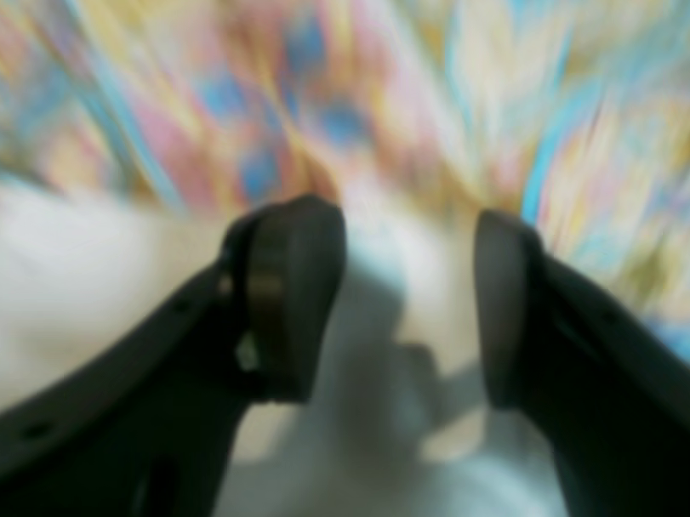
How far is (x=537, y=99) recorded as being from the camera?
0.144 metres

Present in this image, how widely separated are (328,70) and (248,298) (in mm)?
98

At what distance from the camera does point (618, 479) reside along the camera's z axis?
63 millimetres

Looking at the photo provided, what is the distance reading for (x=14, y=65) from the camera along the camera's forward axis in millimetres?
174

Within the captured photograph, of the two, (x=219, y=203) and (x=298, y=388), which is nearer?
(x=298, y=388)

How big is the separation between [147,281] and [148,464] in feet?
0.362

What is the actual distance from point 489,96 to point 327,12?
5.9 centimetres

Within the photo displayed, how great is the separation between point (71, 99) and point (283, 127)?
0.075 meters

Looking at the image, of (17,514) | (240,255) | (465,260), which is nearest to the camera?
(17,514)

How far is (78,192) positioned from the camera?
17.2 centimetres

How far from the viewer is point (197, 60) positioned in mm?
162

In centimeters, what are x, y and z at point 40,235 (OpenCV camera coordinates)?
(-10.6, -0.8, 17.5)

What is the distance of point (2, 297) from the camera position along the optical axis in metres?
0.179

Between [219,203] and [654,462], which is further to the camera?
[219,203]

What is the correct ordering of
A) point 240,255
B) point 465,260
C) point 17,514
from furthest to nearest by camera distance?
point 465,260
point 240,255
point 17,514

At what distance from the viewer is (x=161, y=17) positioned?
164mm

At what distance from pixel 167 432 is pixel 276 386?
1.02 inches

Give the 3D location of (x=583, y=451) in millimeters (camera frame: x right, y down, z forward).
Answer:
(39, 32, 72)

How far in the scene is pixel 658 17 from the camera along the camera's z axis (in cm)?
13.7

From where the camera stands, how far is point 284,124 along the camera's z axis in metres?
0.158

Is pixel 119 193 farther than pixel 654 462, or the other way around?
pixel 119 193

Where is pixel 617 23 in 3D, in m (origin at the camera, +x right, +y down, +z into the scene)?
(0.085, -0.074, 0.139)

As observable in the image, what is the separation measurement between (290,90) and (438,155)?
53mm
